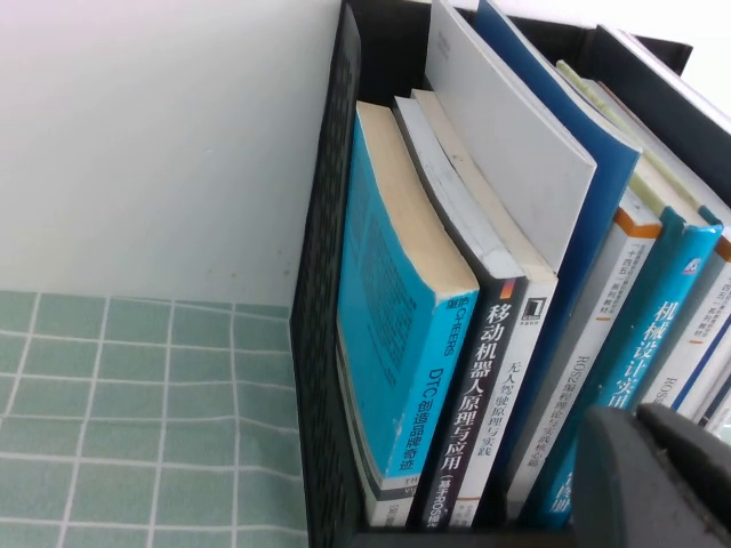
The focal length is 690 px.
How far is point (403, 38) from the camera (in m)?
0.442
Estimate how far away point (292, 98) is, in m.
0.516
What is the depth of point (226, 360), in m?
0.583
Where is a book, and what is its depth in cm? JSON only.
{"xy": [407, 297], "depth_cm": 29.1}
